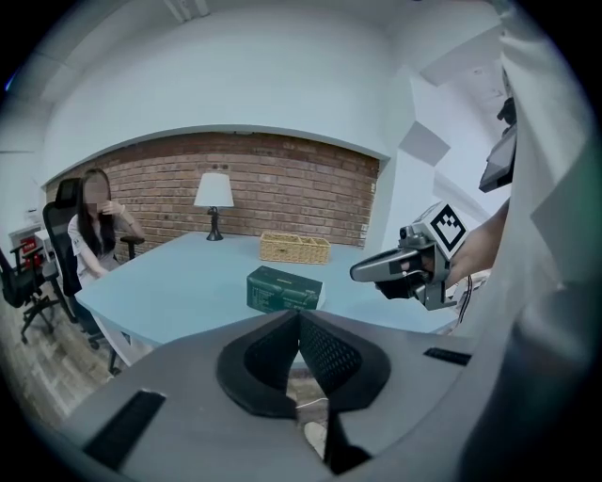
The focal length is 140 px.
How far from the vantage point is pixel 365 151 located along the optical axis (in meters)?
0.784

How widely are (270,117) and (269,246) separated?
0.717 m

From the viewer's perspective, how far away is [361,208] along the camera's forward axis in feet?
3.230

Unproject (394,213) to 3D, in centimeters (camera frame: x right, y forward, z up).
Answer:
(60.7, 81.4, 18.1)

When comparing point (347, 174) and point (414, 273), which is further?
point (347, 174)

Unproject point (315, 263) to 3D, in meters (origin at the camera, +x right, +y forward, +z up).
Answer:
(0.065, 0.613, -0.096)

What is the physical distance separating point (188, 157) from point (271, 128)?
594 mm

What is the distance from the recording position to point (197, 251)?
55.8 centimetres

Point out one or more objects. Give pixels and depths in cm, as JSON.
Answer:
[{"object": "container", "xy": [293, 248], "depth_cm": 58.3}, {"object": "packet", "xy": [283, 288], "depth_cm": 27.8}]

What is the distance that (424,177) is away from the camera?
0.773 m

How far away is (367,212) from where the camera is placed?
99.7 cm

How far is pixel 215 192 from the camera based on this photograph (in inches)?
25.15

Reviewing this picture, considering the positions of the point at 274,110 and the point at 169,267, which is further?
the point at 274,110

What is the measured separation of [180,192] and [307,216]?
0.904 meters

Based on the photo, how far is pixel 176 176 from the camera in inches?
29.18

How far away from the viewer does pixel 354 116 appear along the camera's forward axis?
686mm

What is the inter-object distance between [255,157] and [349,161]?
0.630m
